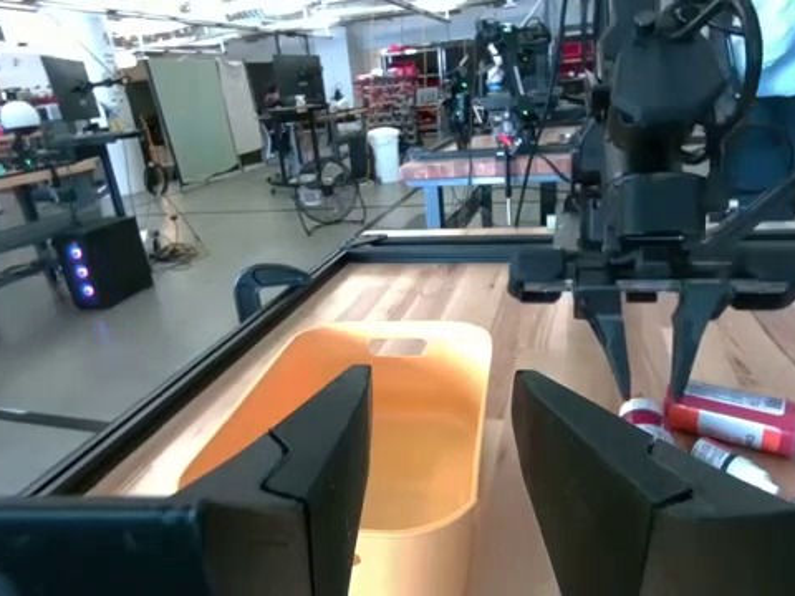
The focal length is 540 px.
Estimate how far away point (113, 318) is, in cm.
324.0
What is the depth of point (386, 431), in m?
0.41
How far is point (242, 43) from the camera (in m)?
4.75
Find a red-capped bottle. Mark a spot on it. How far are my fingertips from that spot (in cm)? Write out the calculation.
Where the fingertips would meet: at (454, 398), depth ≈ 11.0 cm
Red-capped bottle: at (762, 422), depth ≈ 33.6 cm
Forward = object depth - fingertip depth = 33.6 - 11.0 = 22.6 cm
Right of the fingertips ≈ 21.6 cm
Down from the fingertips ≈ 5.6 cm
Straight-line distance = sqrt(forward^2 + right^2 + down^2) = sqrt(22.6^2 + 21.6^2 + 5.6^2) = 31.8 cm
